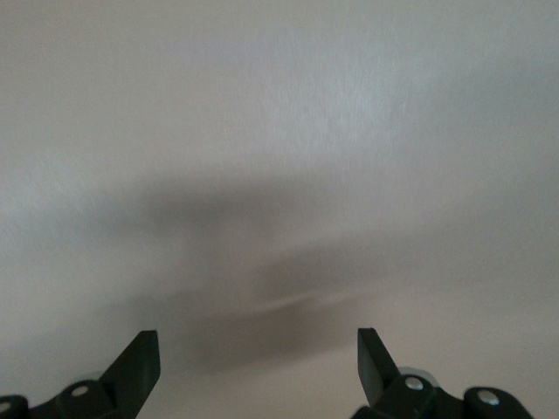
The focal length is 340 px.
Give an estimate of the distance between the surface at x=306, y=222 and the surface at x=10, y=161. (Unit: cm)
17.4

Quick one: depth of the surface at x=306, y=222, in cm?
19.9

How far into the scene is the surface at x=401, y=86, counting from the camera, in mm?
187

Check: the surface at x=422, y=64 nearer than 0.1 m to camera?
No

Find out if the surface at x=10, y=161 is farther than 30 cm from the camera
No

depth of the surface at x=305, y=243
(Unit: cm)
20.1

